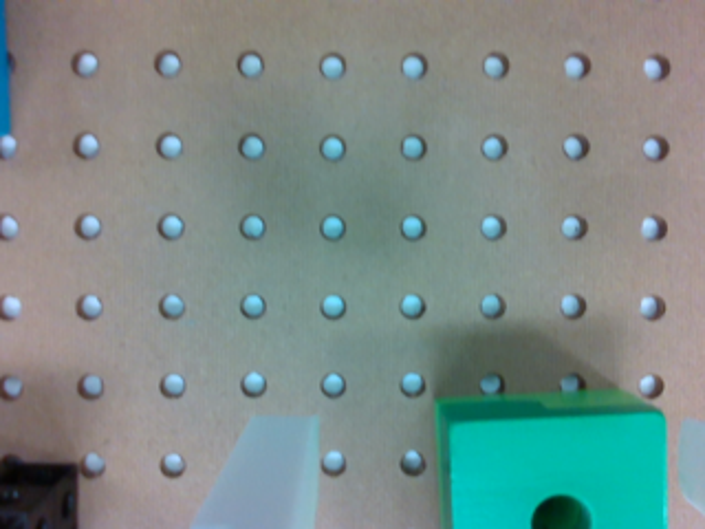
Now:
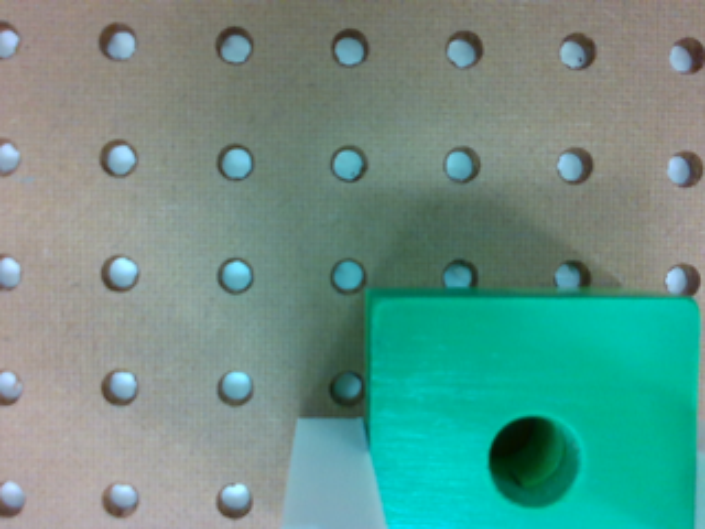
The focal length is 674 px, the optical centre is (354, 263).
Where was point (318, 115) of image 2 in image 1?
[391, 274]
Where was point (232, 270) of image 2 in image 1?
[330, 381]
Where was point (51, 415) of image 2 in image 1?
[206, 484]
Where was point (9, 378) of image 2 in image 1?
[176, 458]
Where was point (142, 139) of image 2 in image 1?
[268, 293]
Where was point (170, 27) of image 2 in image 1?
[288, 215]
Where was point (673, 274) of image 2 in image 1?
[644, 380]
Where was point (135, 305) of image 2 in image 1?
[264, 407]
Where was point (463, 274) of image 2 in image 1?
[494, 381]
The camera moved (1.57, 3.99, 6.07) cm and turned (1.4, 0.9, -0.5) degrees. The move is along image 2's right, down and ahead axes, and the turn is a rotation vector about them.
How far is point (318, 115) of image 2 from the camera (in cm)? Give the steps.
In image 1: (391, 274)
Lens distortion: small
Corrected for the turn = (391, 274) rotated by (-1.4, -0.9, 0.5) degrees = (380, 291)
Shift in y = 291 - 115 = 176 px
Pixels from centre = 291 - 263 = 28 px
Depth = (focal length · move down - pixels from centre · move ahead) / shift = (674 · 3.99 - 28 · 6.07) / 176 = (2689.26 - 169.96) / 176 = 2519.3 / 176 = 14.3 cm
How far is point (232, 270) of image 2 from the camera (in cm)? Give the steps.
In image 1: (330, 381)
Lens distortion: small
Corrected for the turn = (330, 381) rotated by (-1.4, -0.9, 0.5) degrees = (318, 398)
Shift in y = 398 - 270 = 128 px
Pixels from centre = 398 - 263 = 135 px
Depth = (focal length · move down - pixels from centre · move ahead) / shift = (674 · 3.99 - 135 · 6.07) / 128 = (2689.26 - 819.45) / 128 = 1869.81 / 128 = 14.6 cm
